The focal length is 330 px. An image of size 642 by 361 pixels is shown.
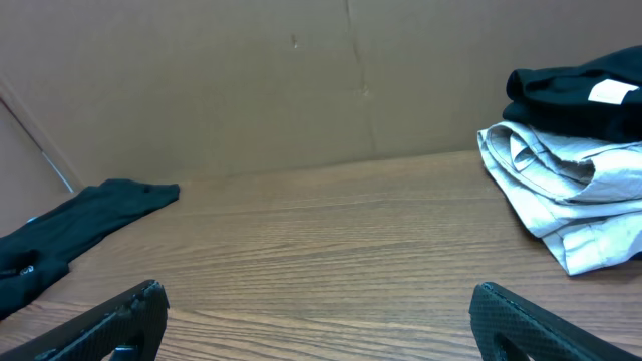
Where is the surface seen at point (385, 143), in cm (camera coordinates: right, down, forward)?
(12.7, -6.6, 61.3)

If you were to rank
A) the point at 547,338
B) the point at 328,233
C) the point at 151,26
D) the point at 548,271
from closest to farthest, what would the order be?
the point at 547,338 → the point at 548,271 → the point at 328,233 → the point at 151,26

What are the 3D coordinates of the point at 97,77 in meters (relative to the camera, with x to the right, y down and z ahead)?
(-0.469, -0.216, 0.686)

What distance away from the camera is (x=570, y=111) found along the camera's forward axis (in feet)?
1.099

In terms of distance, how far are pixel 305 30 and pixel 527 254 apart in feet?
1.484

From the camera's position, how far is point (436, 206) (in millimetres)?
449

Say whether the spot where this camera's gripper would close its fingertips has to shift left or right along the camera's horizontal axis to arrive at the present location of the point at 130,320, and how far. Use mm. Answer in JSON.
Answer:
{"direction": "left", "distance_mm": 45}

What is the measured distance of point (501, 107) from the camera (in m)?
0.534

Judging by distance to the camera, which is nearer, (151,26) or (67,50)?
(151,26)

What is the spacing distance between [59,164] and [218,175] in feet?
1.580

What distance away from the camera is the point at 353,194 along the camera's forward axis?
53.7 cm

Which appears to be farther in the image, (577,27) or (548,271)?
(577,27)

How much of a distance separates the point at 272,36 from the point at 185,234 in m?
0.368

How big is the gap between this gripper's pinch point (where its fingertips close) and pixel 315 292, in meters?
0.277

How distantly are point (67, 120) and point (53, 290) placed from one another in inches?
18.55

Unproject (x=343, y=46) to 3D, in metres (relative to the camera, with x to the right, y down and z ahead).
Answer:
(0.043, -0.221, 0.540)

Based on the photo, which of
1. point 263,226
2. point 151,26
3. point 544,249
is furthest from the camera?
point 151,26

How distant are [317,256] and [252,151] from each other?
347 mm

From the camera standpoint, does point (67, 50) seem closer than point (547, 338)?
No

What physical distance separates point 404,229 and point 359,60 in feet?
0.970

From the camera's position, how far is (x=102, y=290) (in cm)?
45.2

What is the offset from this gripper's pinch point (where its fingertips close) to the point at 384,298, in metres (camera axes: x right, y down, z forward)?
(0.067, 0.085, 0.233)

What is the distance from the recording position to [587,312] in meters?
0.264

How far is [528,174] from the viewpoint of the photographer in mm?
392

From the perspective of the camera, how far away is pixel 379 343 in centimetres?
28.3

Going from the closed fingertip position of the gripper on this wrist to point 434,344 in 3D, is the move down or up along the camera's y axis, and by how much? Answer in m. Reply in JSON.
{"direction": "down", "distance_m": 0.103}

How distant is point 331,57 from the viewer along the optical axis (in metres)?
0.554
